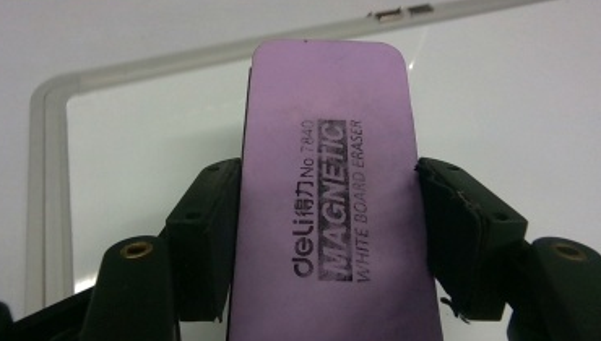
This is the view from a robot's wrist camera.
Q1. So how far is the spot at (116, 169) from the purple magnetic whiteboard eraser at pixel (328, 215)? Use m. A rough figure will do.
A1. That's roughly 0.14 m.

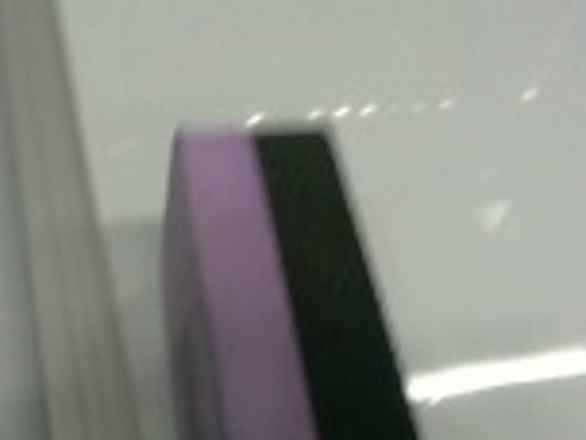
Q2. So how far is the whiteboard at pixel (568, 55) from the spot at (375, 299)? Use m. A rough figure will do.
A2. That's roughly 0.16 m.

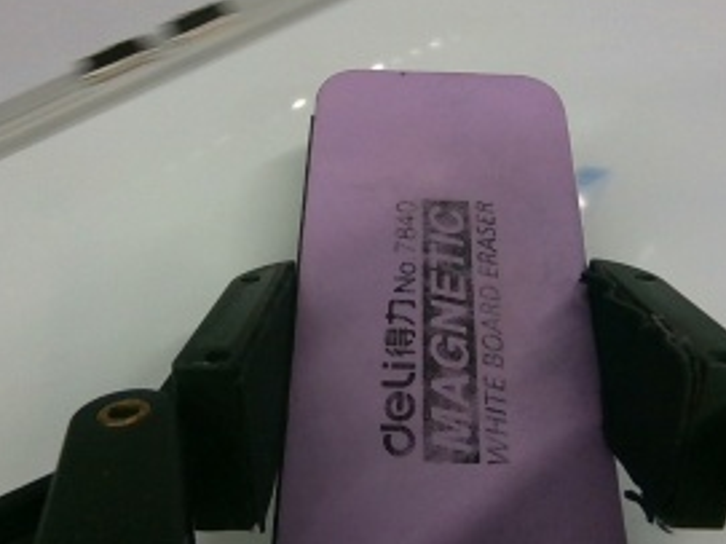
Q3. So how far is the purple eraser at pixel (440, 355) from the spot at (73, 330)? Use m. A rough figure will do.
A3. That's roughly 0.09 m.

